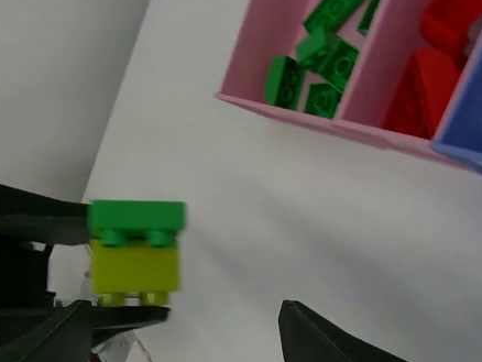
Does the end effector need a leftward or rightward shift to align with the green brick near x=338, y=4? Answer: Right.
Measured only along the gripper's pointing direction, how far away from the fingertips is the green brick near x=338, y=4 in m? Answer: 0.332 metres.
